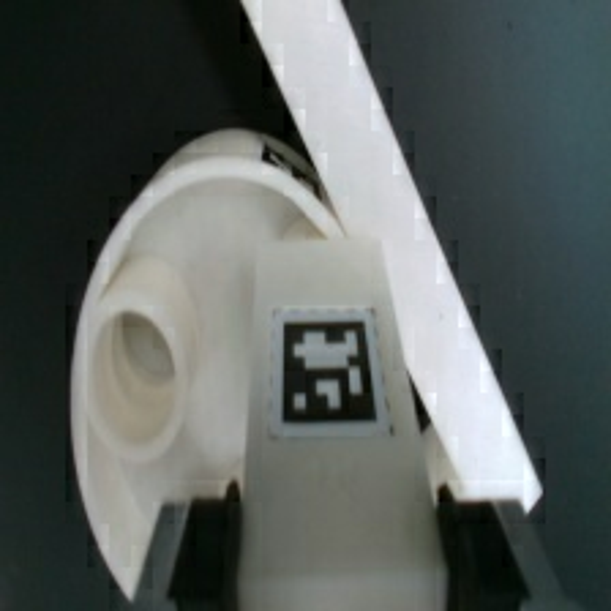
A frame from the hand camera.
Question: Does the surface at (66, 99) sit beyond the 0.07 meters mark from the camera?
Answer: Yep

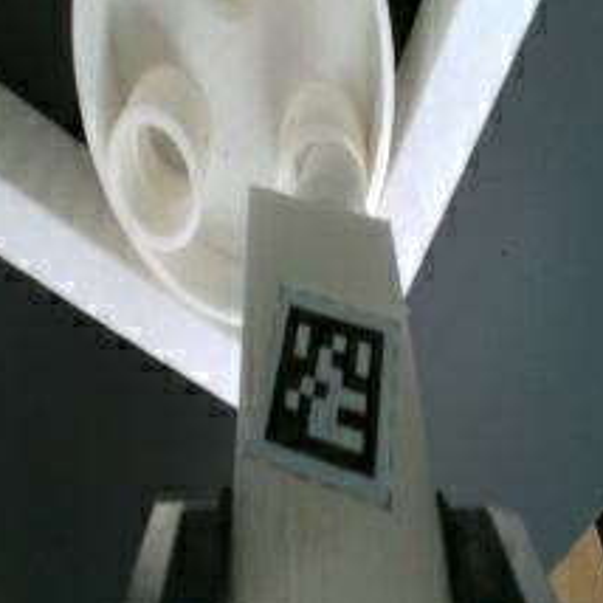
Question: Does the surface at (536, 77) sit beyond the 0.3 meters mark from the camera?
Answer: Nope

